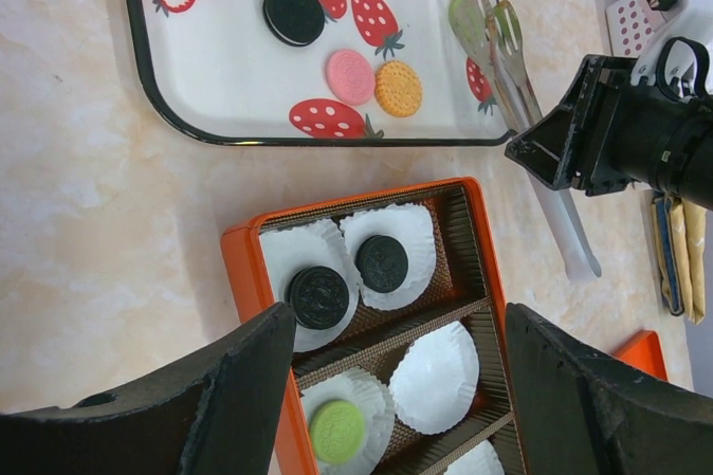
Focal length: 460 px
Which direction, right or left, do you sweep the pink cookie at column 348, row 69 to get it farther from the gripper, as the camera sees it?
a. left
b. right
a.
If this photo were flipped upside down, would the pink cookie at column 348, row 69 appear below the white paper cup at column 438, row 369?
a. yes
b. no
a.
